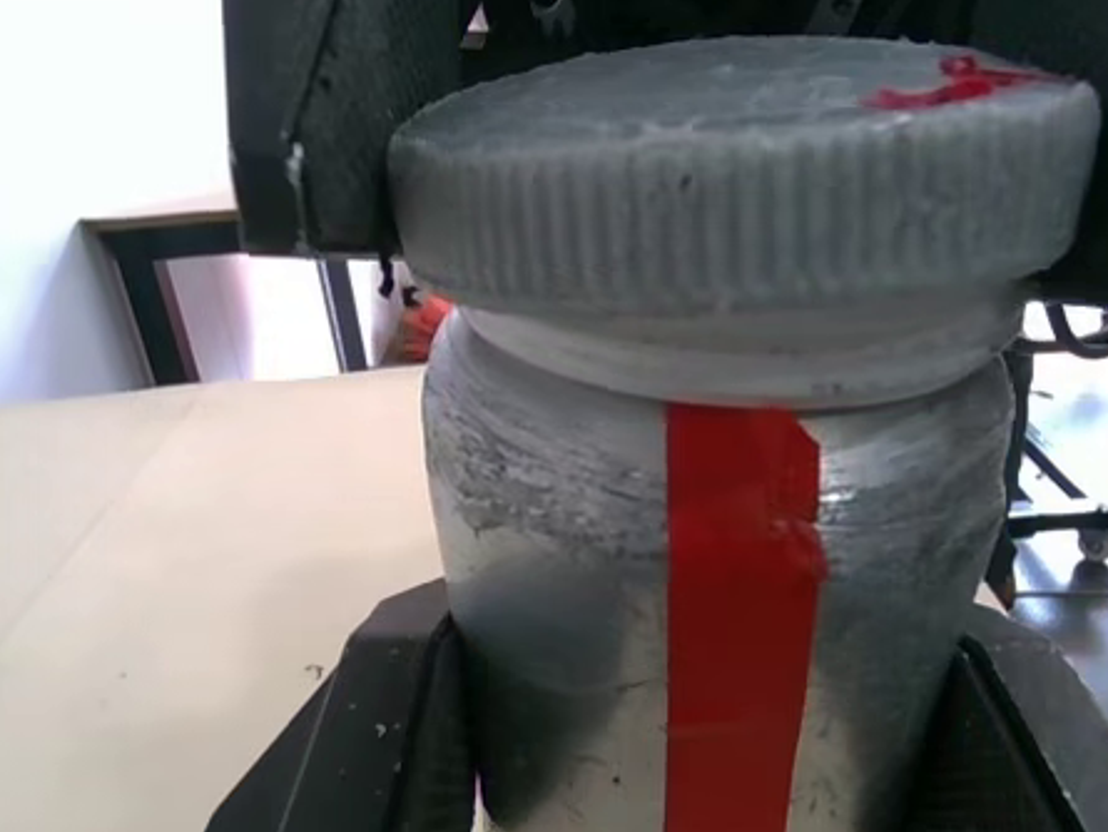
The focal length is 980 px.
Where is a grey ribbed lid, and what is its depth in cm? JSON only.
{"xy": [698, 175], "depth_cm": 5.2}
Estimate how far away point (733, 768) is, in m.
0.071
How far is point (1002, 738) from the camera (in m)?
0.068
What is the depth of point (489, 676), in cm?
7.7
